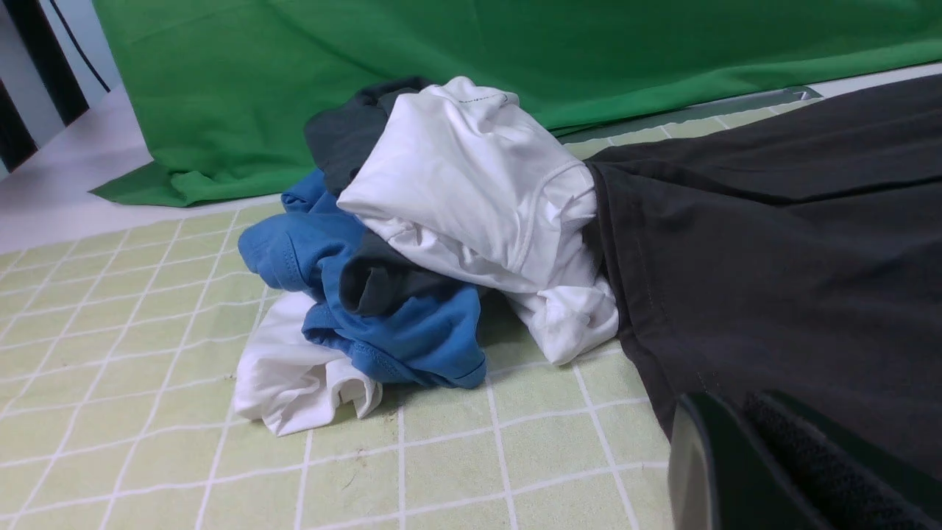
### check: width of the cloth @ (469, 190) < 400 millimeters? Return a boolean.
True

